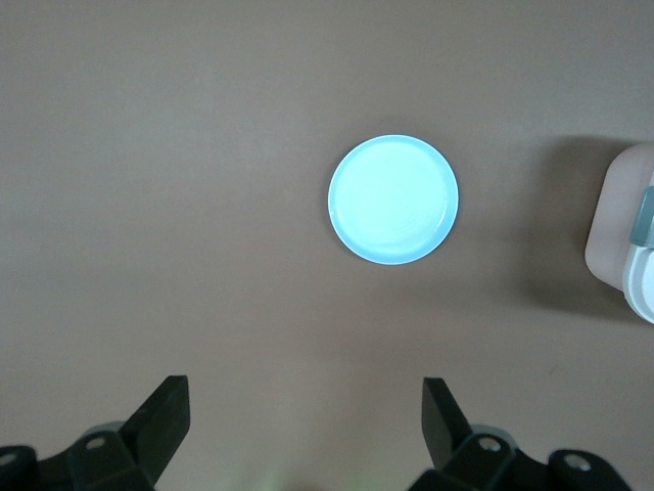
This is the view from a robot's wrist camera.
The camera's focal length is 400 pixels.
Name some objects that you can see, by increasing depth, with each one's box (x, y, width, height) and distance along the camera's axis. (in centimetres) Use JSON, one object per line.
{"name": "white plastic container", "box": [586, 143, 68, 180], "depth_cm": 48.0}
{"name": "light blue round plate", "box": [328, 135, 131, 130], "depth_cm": 58.2}

